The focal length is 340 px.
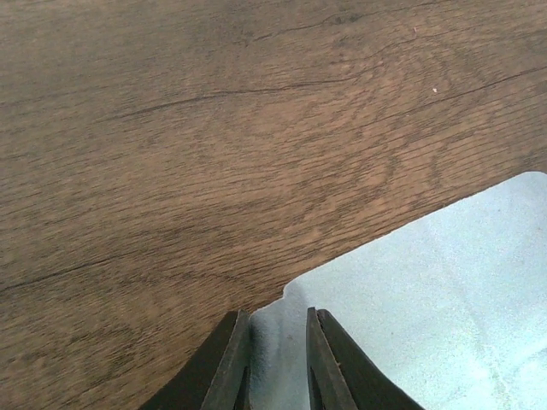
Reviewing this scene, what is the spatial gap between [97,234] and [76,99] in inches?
1.82

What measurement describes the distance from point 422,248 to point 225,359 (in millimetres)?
76

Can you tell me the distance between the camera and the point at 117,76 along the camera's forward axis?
0.113 meters

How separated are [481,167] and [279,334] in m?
0.094

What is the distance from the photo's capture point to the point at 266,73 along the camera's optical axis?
0.120 m

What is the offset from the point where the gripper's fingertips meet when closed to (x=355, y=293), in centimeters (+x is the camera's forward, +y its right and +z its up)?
(1.1, 2.4, 0.8)

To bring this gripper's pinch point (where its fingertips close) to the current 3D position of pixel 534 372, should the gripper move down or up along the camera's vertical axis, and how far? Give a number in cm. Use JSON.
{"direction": "down", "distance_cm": 1.8}

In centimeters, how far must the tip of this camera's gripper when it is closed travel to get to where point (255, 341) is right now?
0.9

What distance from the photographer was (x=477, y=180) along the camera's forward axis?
121 millimetres

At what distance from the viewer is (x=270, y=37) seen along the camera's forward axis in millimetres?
124

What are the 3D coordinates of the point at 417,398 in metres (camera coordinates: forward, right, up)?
(0.100, 0.042, -0.058)

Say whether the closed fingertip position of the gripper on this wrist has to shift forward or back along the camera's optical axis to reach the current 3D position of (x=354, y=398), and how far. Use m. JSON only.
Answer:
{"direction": "back", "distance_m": 0.041}

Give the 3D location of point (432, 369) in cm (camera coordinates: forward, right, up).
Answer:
(10.3, 4.8, -5.0)

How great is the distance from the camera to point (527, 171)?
0.124 meters

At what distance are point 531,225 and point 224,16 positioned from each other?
0.444 feet

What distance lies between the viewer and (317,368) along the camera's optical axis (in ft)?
0.268

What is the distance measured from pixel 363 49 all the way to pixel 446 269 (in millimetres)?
87

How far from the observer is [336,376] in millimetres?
63

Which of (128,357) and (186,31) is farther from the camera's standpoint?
(186,31)

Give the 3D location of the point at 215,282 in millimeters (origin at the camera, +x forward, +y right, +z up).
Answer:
(101, -18, -23)

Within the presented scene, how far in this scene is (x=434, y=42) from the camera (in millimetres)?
133

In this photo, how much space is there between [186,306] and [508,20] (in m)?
0.170

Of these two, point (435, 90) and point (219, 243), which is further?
point (435, 90)

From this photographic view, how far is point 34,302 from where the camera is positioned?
94mm
